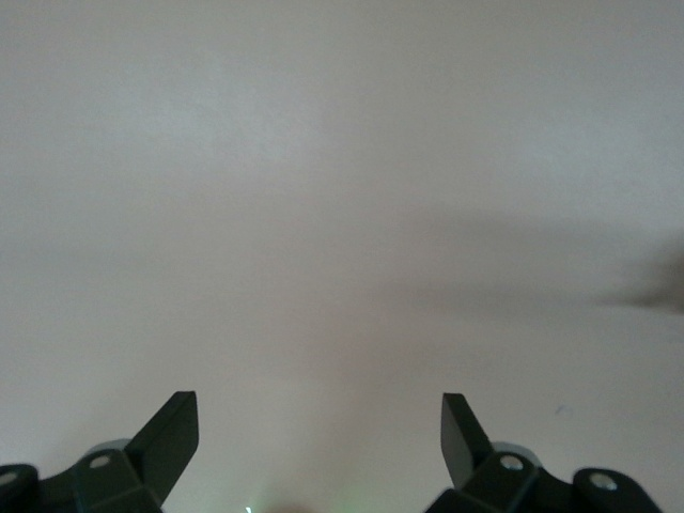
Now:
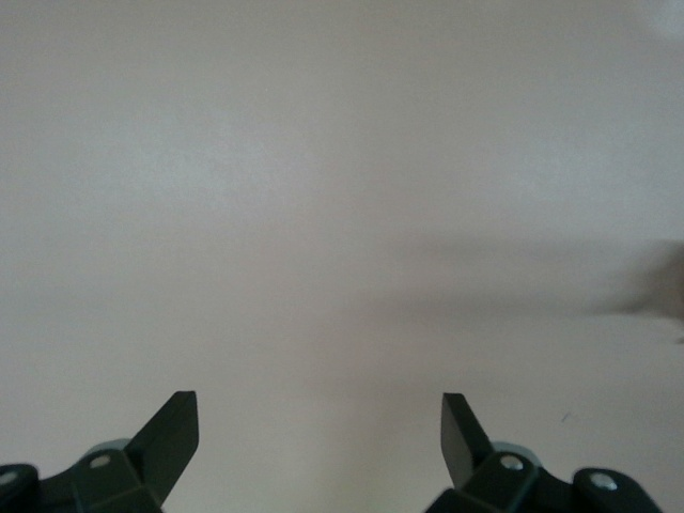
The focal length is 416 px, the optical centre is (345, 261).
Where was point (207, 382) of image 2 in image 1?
[186, 342]
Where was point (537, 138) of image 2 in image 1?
[561, 104]
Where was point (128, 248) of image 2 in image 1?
[108, 196]
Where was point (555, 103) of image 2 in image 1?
[586, 64]
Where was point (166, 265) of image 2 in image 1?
[147, 217]
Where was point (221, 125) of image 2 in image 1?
[211, 66]
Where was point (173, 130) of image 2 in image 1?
[159, 69]
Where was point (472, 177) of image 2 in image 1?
[484, 144]
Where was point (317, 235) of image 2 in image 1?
[309, 196]
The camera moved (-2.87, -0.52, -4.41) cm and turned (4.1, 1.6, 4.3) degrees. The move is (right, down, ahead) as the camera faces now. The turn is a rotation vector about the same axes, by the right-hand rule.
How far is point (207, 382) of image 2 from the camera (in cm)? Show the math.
Same point in image 1: (186, 342)
Lens distortion: small
Corrected for the turn = (186, 342) rotated by (-4.1, -1.6, -4.3) degrees = (177, 387)
Disparity in x = 177 - 207 = -30 px
Pixels from centre = 177 - 345 = -168 px
Depth = (focal length × move right - pixels from centre × move ahead) / disparity = (416 × (-2.87) - (-168) × (-4.41)) / (-30) = (-1193.92 - 740.88) / (-30) = -1934.8 / (-30) = 64.5 cm
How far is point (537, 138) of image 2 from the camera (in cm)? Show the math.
Same point in image 1: (561, 104)
Lens distortion: small
Corrected for the turn = (561, 104) rotated by (-4.1, -1.6, -4.3) degrees = (531, 124)
Disparity in y = 124 - 138 = -14 px
Pixels from centre = 124 - 261 = -137 px
Depth = (focal length × move down - pixels from centre × move ahead) / disparity = (416 × (-0.52) - (-137) × (-4.41)) / (-14) = (-216.32 - 604.17) / (-14) = -820.49 / (-14) = 58.6 cm
